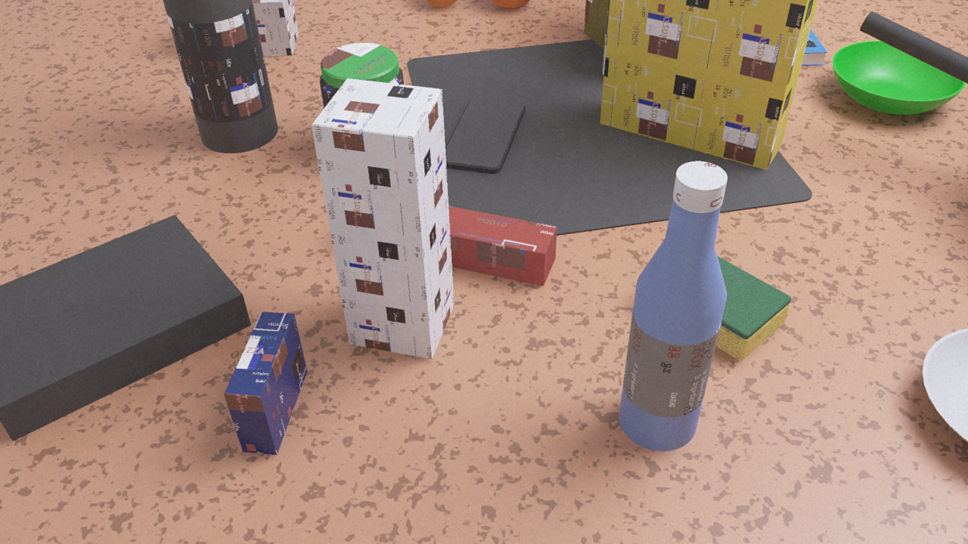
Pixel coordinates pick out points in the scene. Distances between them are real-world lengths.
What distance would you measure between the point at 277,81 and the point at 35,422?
1.839 ft

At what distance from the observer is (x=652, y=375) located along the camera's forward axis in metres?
0.597

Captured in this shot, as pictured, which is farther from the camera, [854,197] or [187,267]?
[854,197]

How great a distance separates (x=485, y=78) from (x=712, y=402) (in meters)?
0.559

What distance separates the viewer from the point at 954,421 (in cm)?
64.6

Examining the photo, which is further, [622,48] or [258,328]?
[622,48]

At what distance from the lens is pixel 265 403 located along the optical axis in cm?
61.6

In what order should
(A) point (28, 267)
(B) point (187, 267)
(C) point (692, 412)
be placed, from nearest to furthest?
(C) point (692, 412) → (B) point (187, 267) → (A) point (28, 267)

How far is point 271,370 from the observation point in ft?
2.050

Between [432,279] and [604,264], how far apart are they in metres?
0.199

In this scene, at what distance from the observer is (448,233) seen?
710 mm

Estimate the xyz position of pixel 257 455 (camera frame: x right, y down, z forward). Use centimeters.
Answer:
(-17.2, 13.9, 65.0)

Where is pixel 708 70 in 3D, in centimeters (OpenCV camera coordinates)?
(23.2, -20.8, 88.3)

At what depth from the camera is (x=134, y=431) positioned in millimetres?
669

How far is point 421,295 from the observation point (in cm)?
67.4

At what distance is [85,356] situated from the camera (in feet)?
2.223

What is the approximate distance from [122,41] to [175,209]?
425 millimetres
